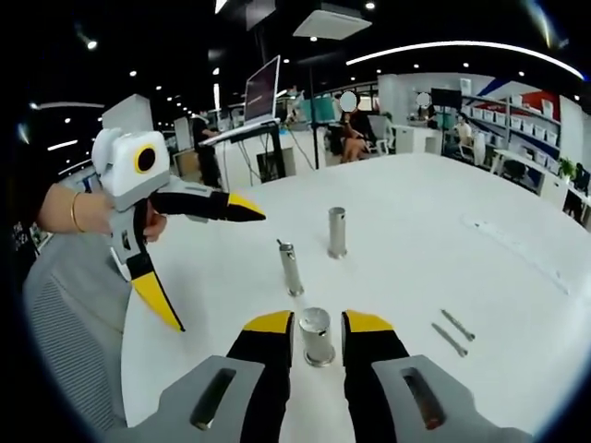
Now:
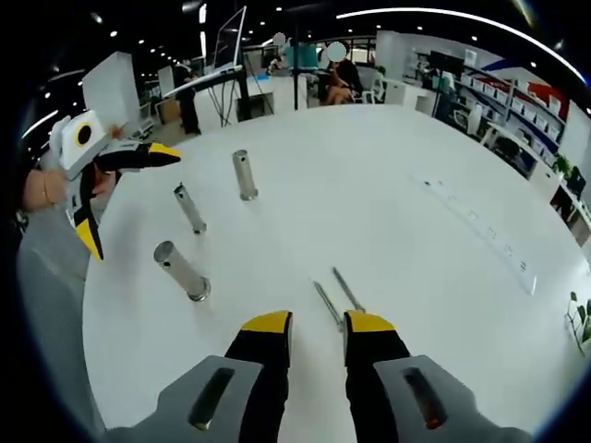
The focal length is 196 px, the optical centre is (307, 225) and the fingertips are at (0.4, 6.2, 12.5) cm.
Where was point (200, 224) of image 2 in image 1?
[299, 286]
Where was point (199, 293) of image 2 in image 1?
[324, 359]
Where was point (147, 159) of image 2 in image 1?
[222, 210]
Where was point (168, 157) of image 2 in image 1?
[250, 213]
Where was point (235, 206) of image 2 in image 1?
[327, 264]
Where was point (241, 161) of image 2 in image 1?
[340, 218]
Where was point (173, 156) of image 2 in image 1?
[256, 213]
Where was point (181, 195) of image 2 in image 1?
[289, 253]
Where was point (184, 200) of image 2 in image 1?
[290, 260]
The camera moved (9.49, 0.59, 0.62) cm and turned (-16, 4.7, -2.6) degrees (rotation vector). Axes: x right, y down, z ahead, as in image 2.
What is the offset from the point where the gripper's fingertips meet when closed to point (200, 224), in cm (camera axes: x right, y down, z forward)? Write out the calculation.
In image 1: (299, 286)
Lens distortion: too large to triangulate
Depth: about 20.2 cm
Right of the camera: about -12.2 cm
Down from the camera: about -0.1 cm
Offset = (right, down, depth) - fingertips = (-12.2, -0.1, 20.2) - (0.4, 6.2, 12.5) = (-12.6, -6.3, 7.7) cm
Would closing now pinch that exact spot? no
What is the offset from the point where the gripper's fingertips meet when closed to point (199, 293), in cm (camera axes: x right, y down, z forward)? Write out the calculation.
In image 1: (324, 359)
Lens distortion: too large to triangulate
Depth: about 14.9 cm
Right of the camera: about -9.7 cm
Down from the camera: about 6.0 cm
Offset = (right, down, depth) - fingertips = (-9.7, 6.0, 14.9) - (0.4, 6.2, 12.5) = (-10.1, -0.2, 2.4) cm
Would closing now pinch that exact spot? no
